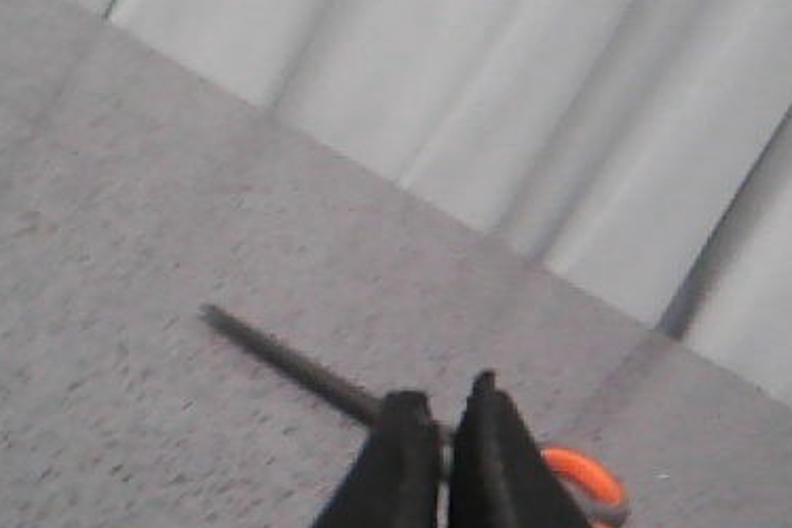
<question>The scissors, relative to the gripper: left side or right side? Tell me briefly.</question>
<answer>Measured against the claw, the scissors lie right.</answer>
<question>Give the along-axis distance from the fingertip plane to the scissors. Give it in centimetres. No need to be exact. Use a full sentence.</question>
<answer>The forward distance from the fingertips along the approach axis to the scissors is 25 centimeters.</answer>
